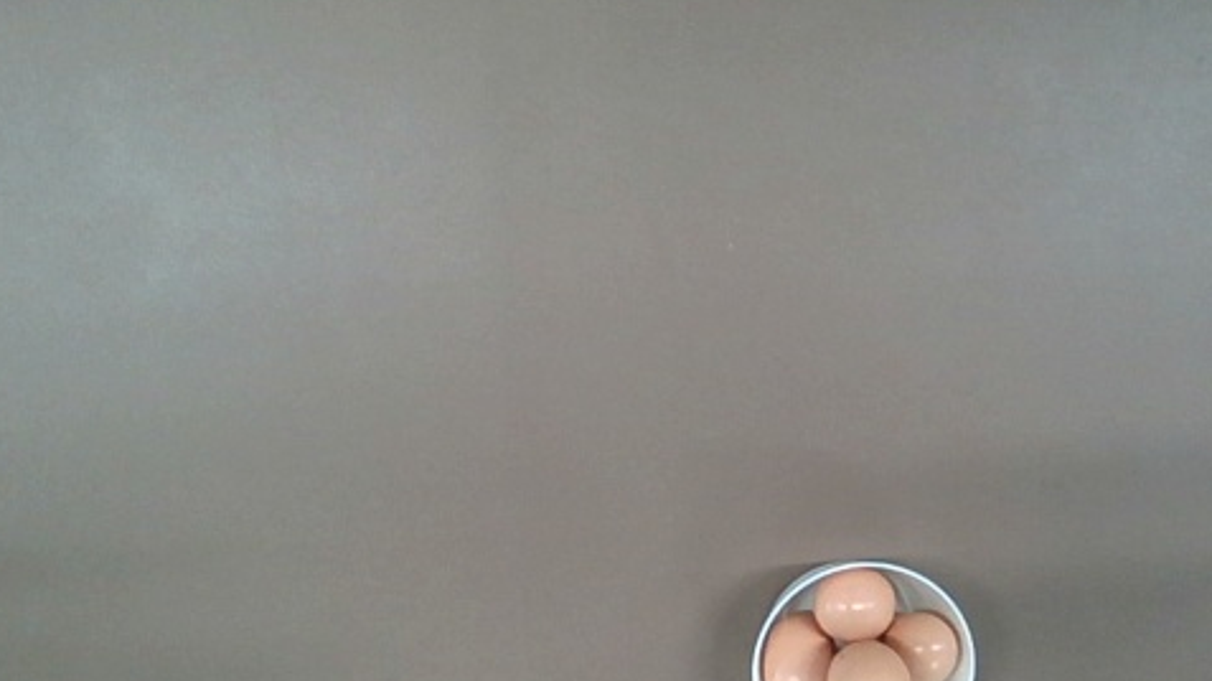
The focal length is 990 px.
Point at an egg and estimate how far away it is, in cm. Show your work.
Location: (852, 608)
Edges: (814, 606), (895, 606)
Size in the image = 895 - 814 = 81 px
Real size ≈ 4.3 cm
Depth = focal length · real size / size in the image = 990 · 4.3 / 81 = 52.6 cm
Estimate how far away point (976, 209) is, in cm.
52.5
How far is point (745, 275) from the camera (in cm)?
52.9
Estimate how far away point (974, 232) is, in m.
0.53
